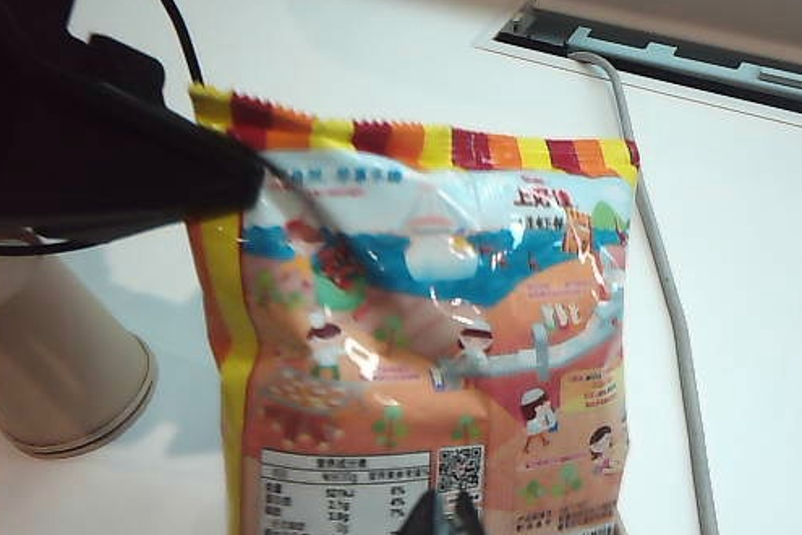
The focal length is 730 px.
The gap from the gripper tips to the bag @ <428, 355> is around 8.7cm.
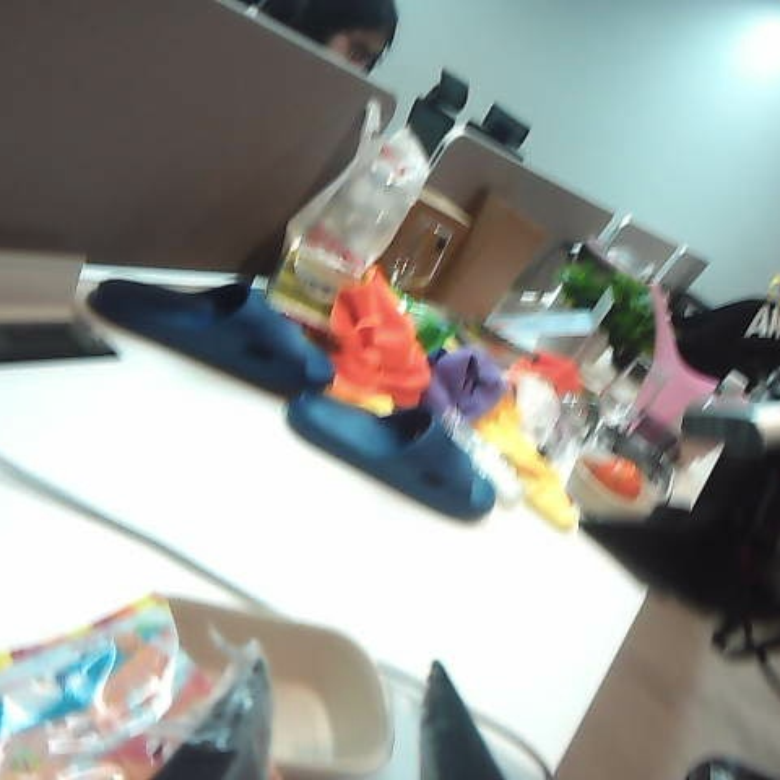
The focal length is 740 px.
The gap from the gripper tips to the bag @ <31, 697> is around 22.4cm.
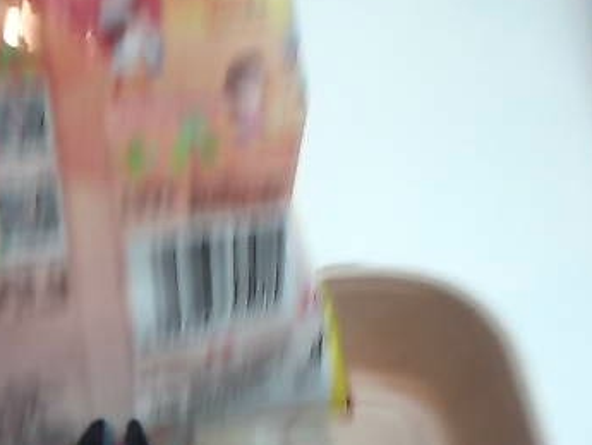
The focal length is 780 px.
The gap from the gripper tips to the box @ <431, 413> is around 22.5cm.
